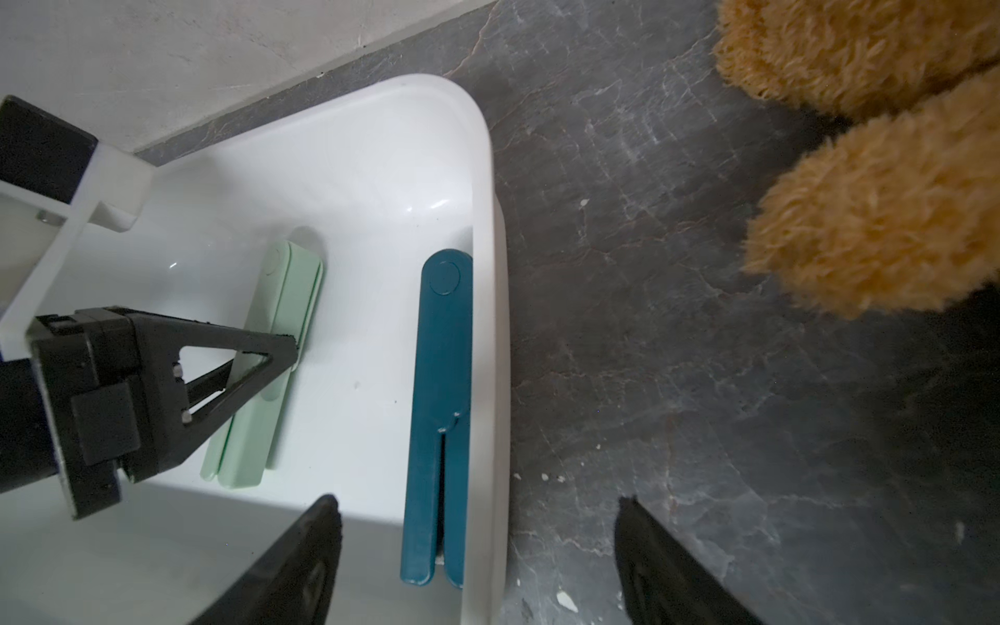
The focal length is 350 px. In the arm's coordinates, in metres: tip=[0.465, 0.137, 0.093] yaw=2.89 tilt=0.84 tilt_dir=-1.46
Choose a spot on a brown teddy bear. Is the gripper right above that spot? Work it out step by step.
Brown teddy bear: at (876, 226)
Spot straight below the gripper: (494, 506)
Offset right in the image: about 0.098 m
Offset up in the image: about 0.063 m
Image right, in the arm's axes = (cos(yaw), sin(yaw)) = (cos(2.89), sin(2.89)) = (-0.969, 0.249)
Image up, in the arm's axes = (-sin(yaw), cos(yaw)) = (-0.249, -0.969)
Move = offset right * image right + offset up * image up = 0.098 * (-0.969, 0.249) + 0.063 * (-0.249, -0.969) = (-0.111, -0.037) m
Goal = tip + move = (0.465, 0.137) + (-0.111, -0.037) = (0.354, 0.100) m
Distance to move = sqrt((-0.111)^2 + (-0.037)^2) = 0.117 m
Lined up (within 0.02 m)? 0.117 >= 0.02, so no
